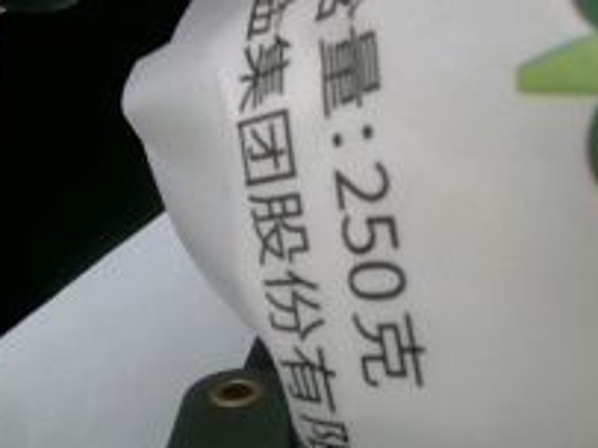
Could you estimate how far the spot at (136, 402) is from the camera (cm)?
About 29.2 cm

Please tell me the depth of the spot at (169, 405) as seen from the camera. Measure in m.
About 0.278 m

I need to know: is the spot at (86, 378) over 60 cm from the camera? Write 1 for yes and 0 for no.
0

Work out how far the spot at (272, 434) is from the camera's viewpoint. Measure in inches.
About 3.1 in

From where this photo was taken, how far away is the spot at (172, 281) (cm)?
About 35.8 cm

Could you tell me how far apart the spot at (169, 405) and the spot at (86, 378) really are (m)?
About 0.072 m

